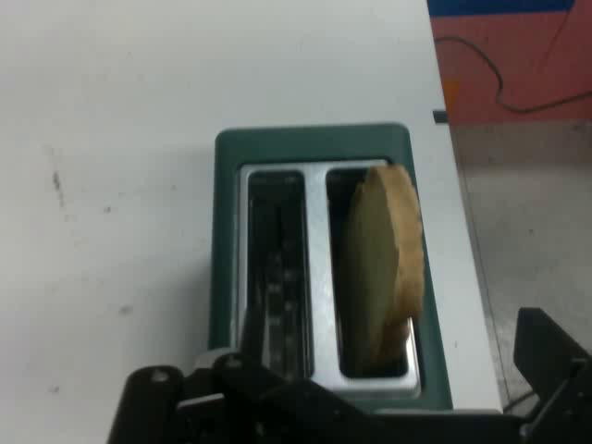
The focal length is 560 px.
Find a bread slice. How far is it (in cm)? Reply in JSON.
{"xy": [385, 263], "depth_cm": 27.4}
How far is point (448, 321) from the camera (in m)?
0.46
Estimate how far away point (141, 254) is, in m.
0.49
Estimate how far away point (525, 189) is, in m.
1.13
